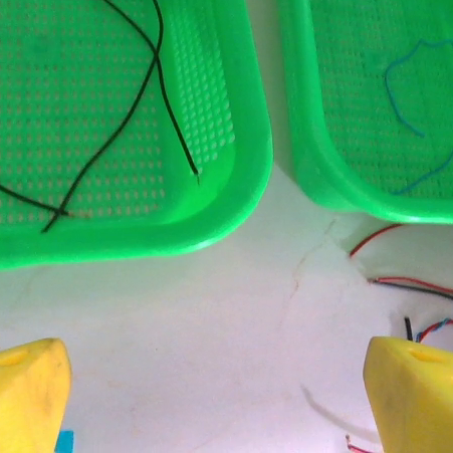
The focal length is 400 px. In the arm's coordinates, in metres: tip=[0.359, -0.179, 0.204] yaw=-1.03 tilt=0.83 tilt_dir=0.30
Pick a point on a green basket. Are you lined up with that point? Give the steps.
Green basket: at (43, 68)
Going straight down, the gripper lands at: (148, 356)
Error right in the image ≈ -0.091 m
Error up in the image ≈ 0.208 m
Image right, in the arm's axes = (cos(yaw), sin(yaw)) = (cos(-1.03), sin(-1.03)) = (0.515, -0.857)
Image up, in the arm's axes = (-sin(yaw), cos(yaw)) = (0.857, 0.515)
Move = error right × image right + error up × image up = -0.091 × (0.515, -0.857) + 0.208 × (0.857, 0.515) = (0.131, 0.185) m
Goal = tip + move = (0.359, -0.179) + (0.131, 0.185) = (0.490, 0.006) m
Length of the move = √(0.131² + 0.185²) = 0.227 m
Lined up (within 0.02 m)? 0.227 ≥ 0.02, so no
